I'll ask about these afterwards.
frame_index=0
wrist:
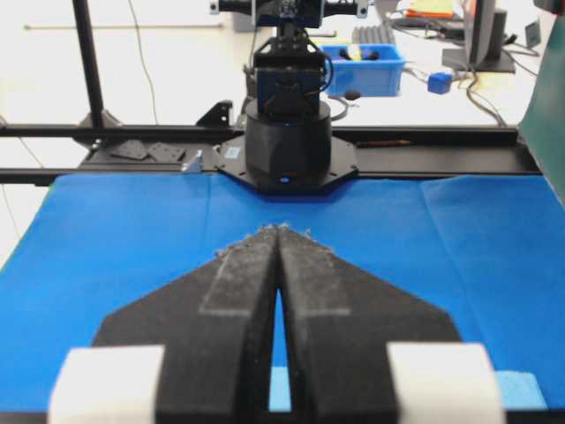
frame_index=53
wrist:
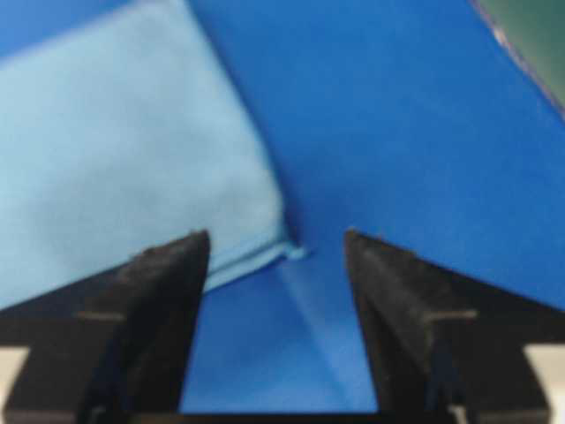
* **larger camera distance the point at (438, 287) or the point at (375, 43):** the point at (375, 43)
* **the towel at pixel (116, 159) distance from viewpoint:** 0.28 m
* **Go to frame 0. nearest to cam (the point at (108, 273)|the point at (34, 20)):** the point at (108, 273)
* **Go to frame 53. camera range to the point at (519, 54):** 0.31 m
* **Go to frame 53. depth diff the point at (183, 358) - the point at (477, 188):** -0.15 m
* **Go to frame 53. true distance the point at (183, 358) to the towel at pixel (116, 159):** 0.18 m
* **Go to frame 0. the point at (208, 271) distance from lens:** 0.11 m
